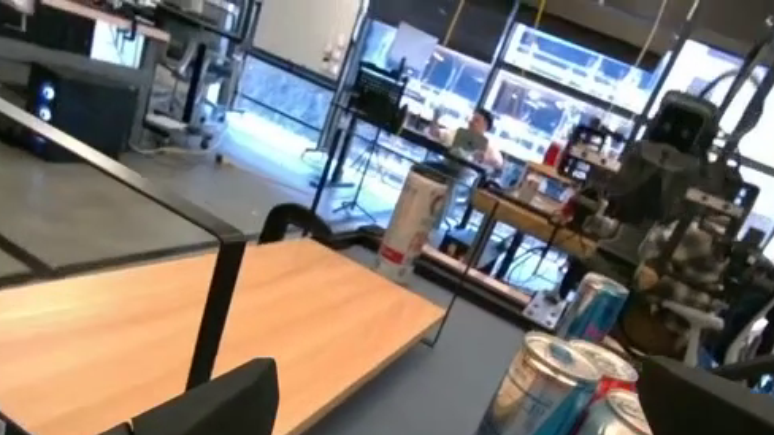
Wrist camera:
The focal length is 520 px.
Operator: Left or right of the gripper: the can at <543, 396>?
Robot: right
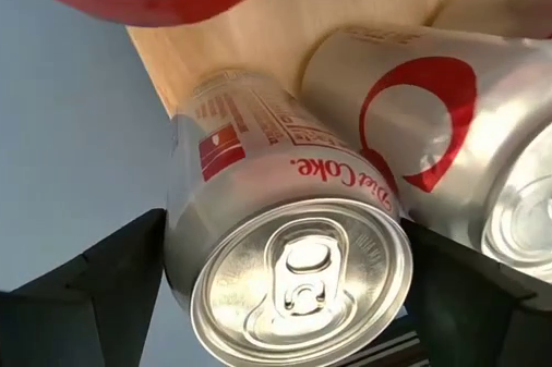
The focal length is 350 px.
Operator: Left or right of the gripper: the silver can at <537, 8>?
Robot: right
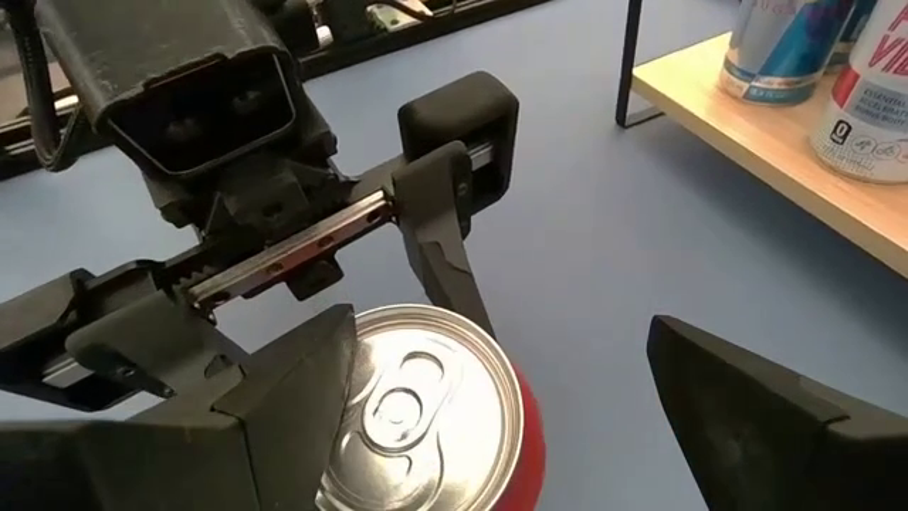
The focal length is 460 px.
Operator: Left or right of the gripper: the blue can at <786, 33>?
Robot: right
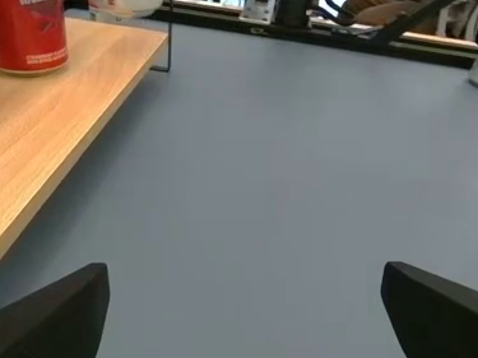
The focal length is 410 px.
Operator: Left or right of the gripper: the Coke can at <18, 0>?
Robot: left
